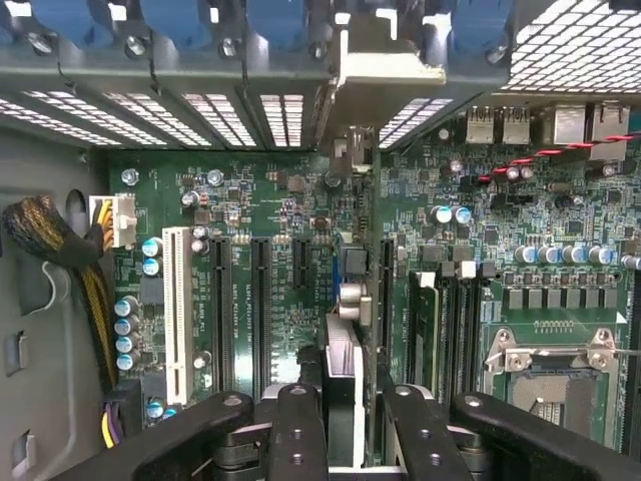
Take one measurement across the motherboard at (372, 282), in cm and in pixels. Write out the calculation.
Real size ≈ 27.1 cm
Endpoints: (115, 269), (632, 297)
Apparent size = √((632 − 115)² + (297 − 269)²) = 518 px
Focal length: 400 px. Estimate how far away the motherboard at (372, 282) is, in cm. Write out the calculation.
Distance from the camera = focal length × real size / apparent size = 400 × 27.1 / 518 = 20.9 cm
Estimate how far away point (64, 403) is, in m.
0.17
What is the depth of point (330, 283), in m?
0.20
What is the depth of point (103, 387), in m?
0.20
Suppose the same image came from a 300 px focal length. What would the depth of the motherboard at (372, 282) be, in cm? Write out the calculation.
Distance from the camera = focal length × real size / apparent size = 300 × 27.1 / 518 = 15.7 cm
